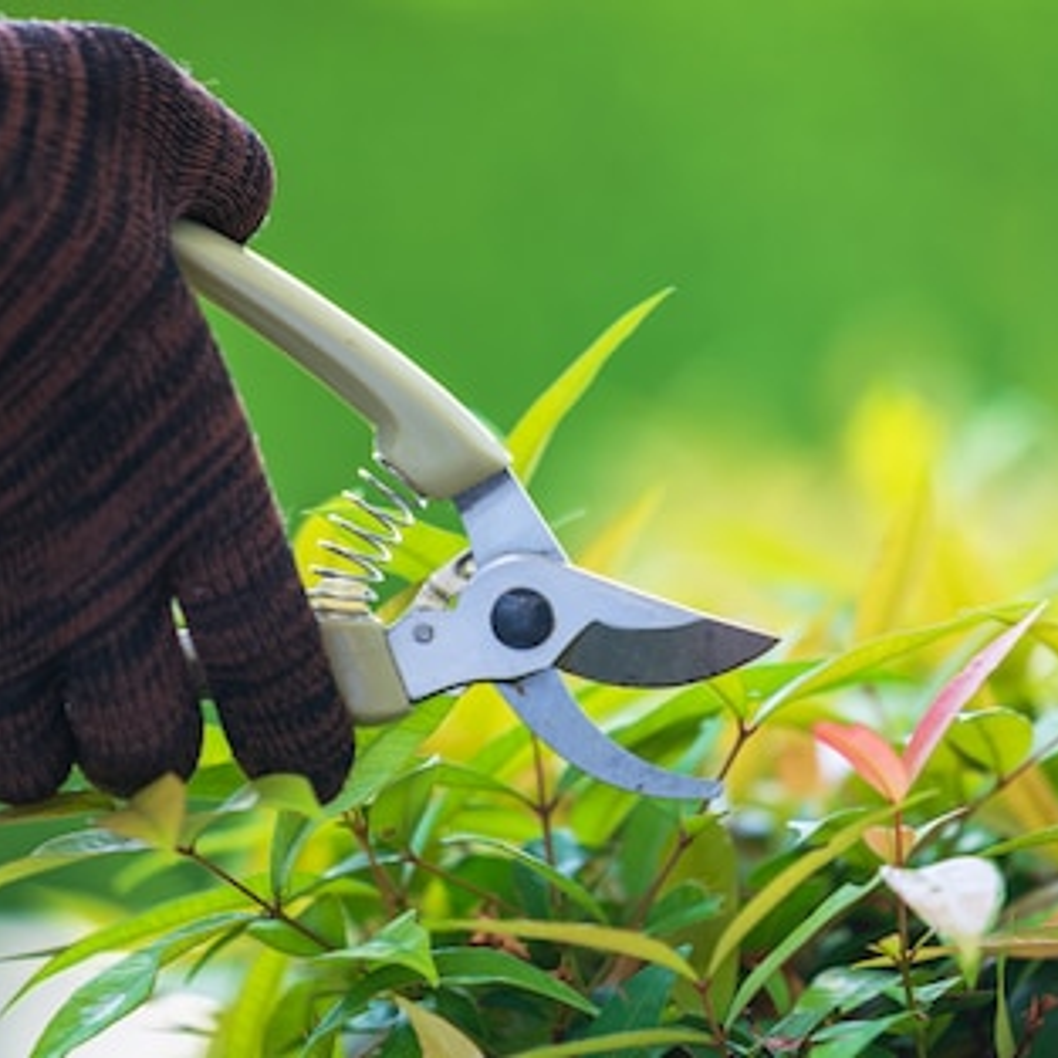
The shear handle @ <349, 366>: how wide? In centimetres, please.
1.5cm.

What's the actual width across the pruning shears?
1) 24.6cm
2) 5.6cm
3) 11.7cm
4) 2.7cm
2

